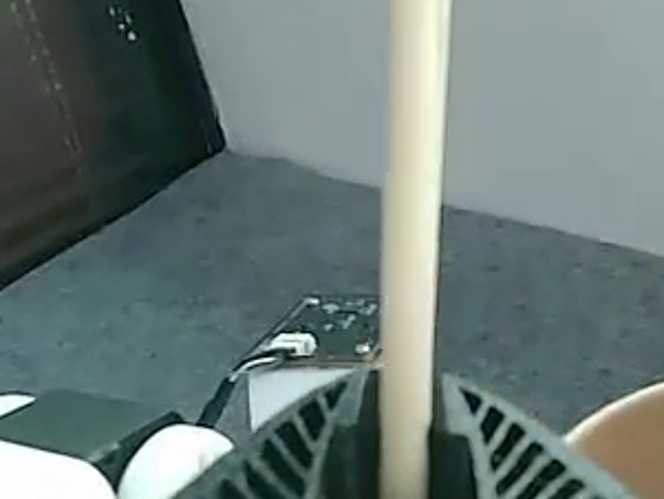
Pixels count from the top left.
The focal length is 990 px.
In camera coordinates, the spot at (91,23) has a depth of 29 inches.
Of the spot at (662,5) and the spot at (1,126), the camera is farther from the spot at (1,126).
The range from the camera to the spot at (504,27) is 22 inches.
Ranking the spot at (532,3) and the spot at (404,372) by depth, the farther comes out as the spot at (532,3).
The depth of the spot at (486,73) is 24 inches.
